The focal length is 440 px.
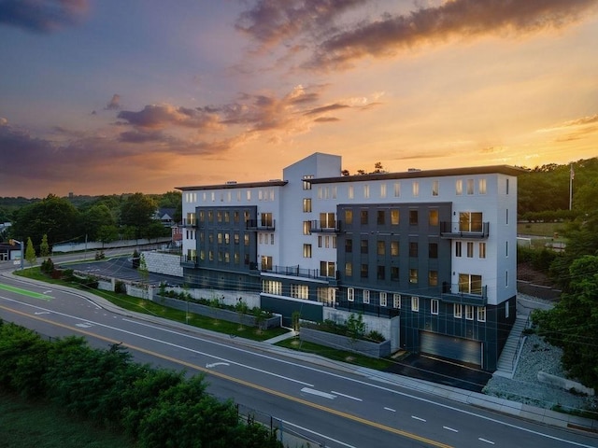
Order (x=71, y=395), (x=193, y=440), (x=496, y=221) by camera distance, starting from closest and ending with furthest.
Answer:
(x=193, y=440), (x=71, y=395), (x=496, y=221)

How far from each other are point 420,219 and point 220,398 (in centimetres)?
2281

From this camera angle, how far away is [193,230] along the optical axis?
61656 mm

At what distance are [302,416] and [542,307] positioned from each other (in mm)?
27672

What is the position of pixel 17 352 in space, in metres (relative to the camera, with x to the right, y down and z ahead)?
(-17.73, 8.08, 27.45)

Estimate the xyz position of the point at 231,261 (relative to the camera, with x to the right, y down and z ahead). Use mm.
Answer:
(-8767, 4898, 56469)

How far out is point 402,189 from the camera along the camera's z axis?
40.8 m

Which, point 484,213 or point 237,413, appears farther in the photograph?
point 484,213

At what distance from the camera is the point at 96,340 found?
40.3 meters

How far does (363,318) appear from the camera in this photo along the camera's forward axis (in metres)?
40.9

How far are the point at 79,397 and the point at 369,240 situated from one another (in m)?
28.1

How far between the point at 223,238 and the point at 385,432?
3751 cm

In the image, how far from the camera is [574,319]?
2670cm

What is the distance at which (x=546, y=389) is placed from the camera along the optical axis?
3058cm

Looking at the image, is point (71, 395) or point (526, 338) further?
point (526, 338)

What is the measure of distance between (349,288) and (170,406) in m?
28.1

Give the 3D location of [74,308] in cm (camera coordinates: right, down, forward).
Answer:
(-2749, 1034, 5338)

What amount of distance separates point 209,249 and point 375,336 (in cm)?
2818

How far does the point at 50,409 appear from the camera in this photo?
25.3 metres

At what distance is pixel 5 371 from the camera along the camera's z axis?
27109 mm

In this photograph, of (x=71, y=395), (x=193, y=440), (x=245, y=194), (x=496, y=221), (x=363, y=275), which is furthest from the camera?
(x=245, y=194)

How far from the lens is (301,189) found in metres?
49.6

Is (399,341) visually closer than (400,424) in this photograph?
No
